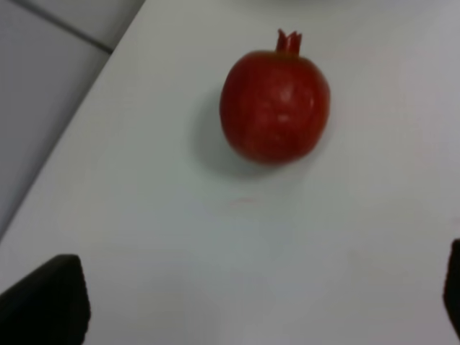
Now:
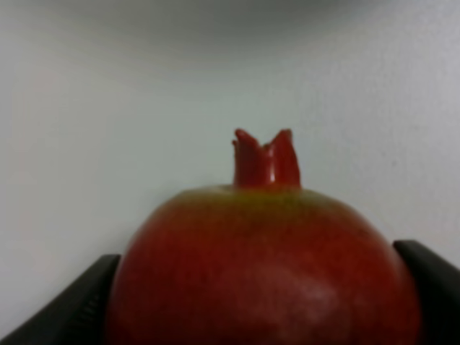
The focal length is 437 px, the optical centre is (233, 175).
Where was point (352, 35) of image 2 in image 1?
[336, 25]
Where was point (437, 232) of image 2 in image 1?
[354, 112]
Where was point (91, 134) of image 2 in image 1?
[221, 56]
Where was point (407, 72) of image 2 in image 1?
[356, 43]
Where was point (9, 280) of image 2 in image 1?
[181, 110]
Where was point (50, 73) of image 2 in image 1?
[208, 29]
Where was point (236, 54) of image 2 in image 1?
[285, 28]
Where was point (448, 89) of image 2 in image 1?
[373, 52]
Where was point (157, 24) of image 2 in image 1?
[255, 12]
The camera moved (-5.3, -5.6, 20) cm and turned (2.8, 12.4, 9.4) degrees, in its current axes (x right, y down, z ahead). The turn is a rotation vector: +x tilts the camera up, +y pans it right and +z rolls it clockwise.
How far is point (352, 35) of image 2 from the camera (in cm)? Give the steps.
In image 1: (336, 25)
Lens distortion: small
Without the rotation = (336, 25) rotated by (-2.8, -12.4, -9.4) degrees = (216, 45)
Disparity in x = 216 - 352 = -136 px
Pixels from centre = 216 - 233 = -17 px
Depth = (focal length × move right - pixels from centre × move ahead) / disparity = (437 × (-5.3) - (-17) × 20) / (-136) = (-2316.1 - (-340)) / (-136) = -1976.1 / (-136) = 14.5 cm
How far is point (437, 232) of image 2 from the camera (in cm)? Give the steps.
In image 1: (354, 112)
Lens distortion: small
Without the rotation = (354, 112) rotated by (-2.8, -12.4, -9.4) degrees = (247, 125)
Disparity in x = 247 - 437 = -190 px
Pixels from centre = 247 - 233 = 14 px
Depth = (focal length × move right - pixels from centre × move ahead) / disparity = (437 × (-5.3) - 14 × 20) / (-190) = (-2316.1 - 280) / (-190) = -2596.1 / (-190) = 13.7 cm
